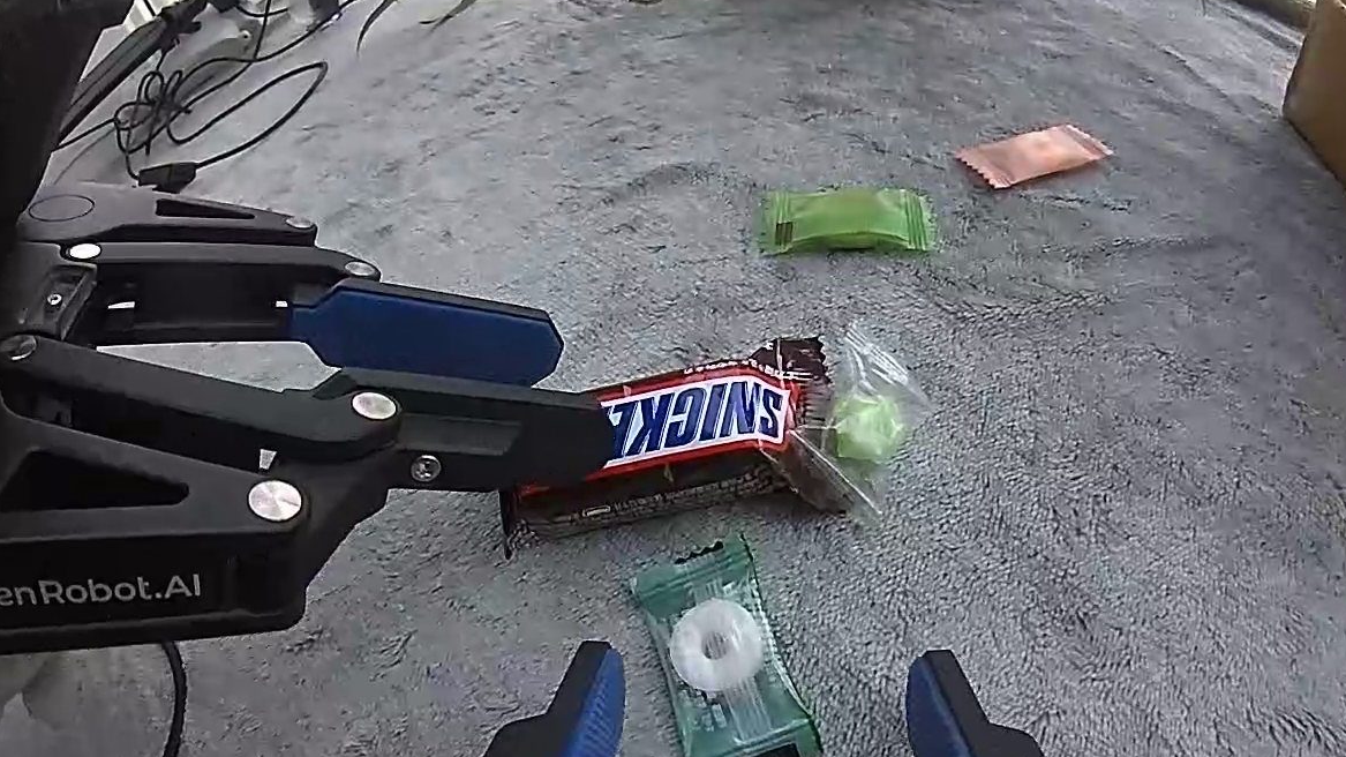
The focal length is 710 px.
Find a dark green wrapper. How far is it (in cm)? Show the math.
Location: (724, 661)
Endpoints: (669, 684), (776, 645)
Apparent size = sqrt((776 - 669)^2 + (684 - 645)^2) = 114 px
Real size ≈ 2.2 cm
Distance = focal length * real size / apparent size = 710 * 2.2 / 114 = 13.7 cm
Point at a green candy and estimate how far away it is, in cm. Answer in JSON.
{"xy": [869, 425], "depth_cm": 14.6}
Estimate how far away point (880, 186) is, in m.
0.196
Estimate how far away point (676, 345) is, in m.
0.177
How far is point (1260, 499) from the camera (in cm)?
13.5
